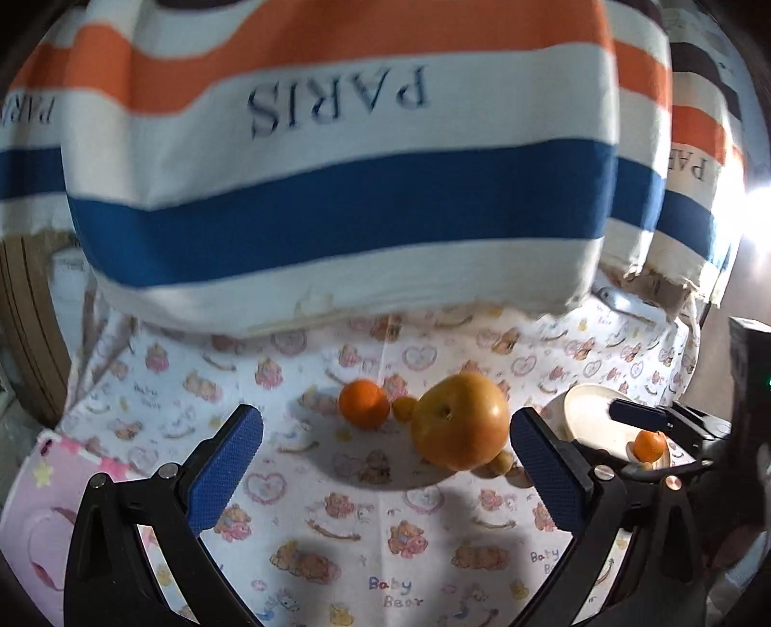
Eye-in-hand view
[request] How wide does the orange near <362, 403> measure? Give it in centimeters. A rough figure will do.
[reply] 5 centimeters
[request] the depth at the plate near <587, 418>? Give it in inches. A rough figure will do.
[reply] 12 inches
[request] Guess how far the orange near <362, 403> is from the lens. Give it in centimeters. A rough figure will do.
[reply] 26 centimeters
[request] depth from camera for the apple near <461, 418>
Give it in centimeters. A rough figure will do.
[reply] 21 centimeters
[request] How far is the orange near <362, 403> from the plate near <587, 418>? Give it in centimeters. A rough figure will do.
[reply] 30 centimeters
